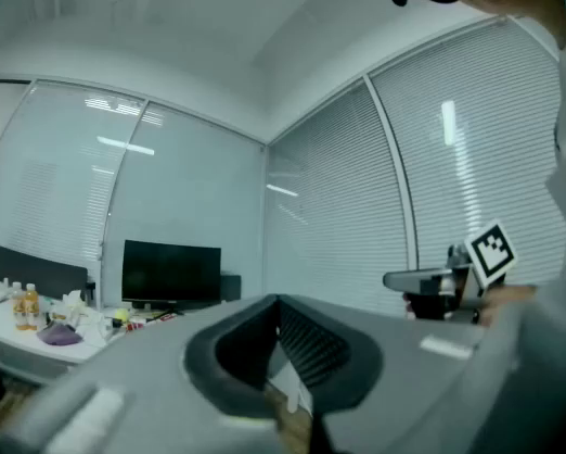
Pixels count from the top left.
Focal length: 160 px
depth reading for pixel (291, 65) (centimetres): 138.5
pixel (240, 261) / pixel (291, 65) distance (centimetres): 217.6
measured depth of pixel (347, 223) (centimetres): 90.0
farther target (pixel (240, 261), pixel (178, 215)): pixel (240, 261)
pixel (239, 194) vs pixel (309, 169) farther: pixel (239, 194)
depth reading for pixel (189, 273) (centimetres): 89.3
